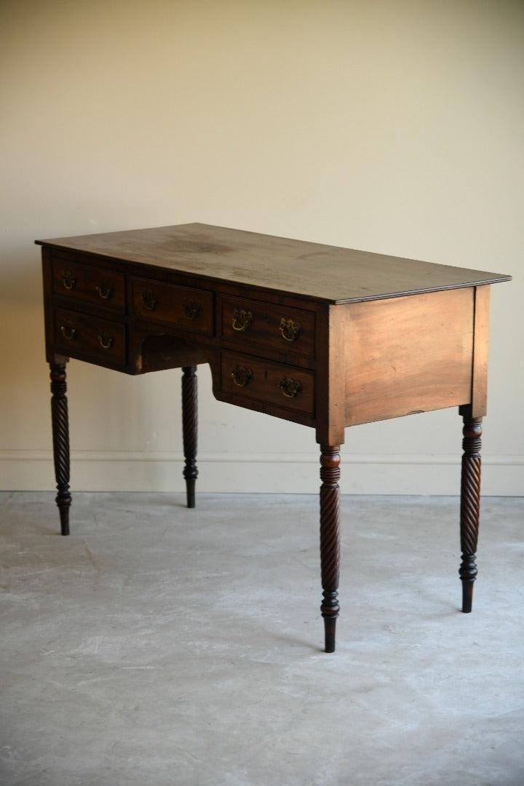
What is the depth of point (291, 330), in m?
2.992
